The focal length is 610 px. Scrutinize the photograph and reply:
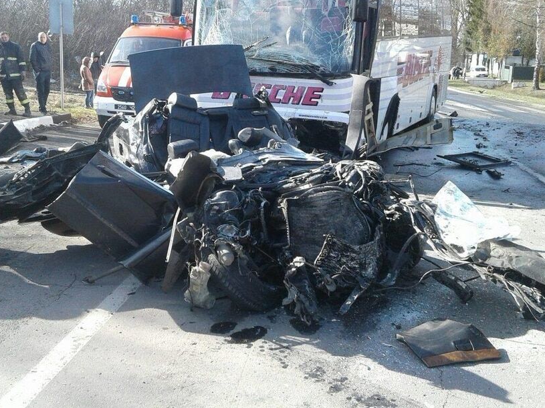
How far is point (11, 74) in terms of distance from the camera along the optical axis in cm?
1390

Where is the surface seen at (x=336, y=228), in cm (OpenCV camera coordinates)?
(46, 18, 445)

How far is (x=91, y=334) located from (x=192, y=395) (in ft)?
3.35

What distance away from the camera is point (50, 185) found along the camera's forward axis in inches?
198

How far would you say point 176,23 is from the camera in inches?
621

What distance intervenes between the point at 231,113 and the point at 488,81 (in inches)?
1991

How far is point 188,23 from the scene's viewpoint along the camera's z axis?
1670 cm

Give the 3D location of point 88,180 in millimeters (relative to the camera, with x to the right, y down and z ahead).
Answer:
(-1364, -173, 4505)

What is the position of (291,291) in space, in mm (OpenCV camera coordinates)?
(134, 608, 4241)

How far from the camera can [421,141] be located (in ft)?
31.6

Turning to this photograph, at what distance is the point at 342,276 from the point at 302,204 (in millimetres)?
596

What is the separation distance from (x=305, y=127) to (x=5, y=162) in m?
4.53

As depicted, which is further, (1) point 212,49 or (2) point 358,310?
(1) point 212,49

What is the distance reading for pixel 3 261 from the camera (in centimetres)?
529

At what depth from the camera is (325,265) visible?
4.37 metres

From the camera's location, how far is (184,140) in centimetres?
605

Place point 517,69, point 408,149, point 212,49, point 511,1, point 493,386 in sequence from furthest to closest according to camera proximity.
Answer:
point 517,69 → point 511,1 → point 408,149 → point 212,49 → point 493,386

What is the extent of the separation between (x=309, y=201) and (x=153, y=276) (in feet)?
4.62

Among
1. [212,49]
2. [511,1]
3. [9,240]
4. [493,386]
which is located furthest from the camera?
[511,1]

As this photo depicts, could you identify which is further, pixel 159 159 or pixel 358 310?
pixel 159 159

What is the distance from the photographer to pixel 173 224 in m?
4.58

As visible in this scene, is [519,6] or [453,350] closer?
[453,350]

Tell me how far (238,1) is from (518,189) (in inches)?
196
